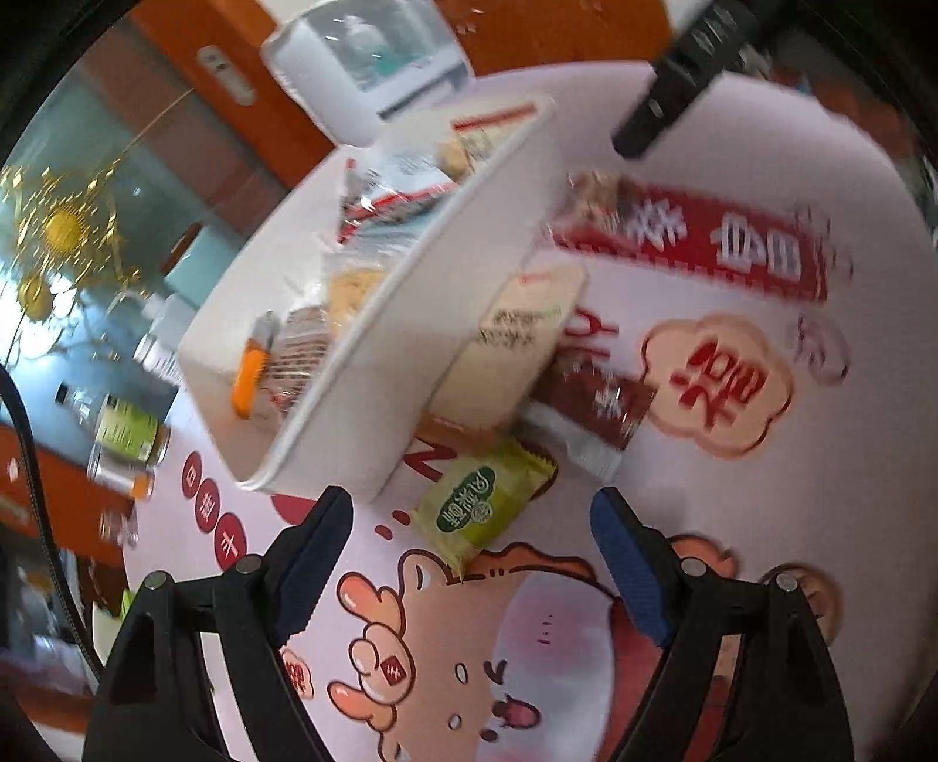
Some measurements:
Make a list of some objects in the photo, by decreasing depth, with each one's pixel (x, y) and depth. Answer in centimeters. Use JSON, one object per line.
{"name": "red white snack packet", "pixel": [398, 187], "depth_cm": 24.5}
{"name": "beige snack packet", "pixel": [349, 290], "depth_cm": 19.7}
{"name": "red white snack packet", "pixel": [723, 241], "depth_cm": 18.1}
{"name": "beige snack packet", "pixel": [478, 398], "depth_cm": 17.6}
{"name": "green snack packet", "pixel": [476, 499], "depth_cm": 16.5}
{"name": "white plastic container", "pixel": [352, 427], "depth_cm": 16.2}

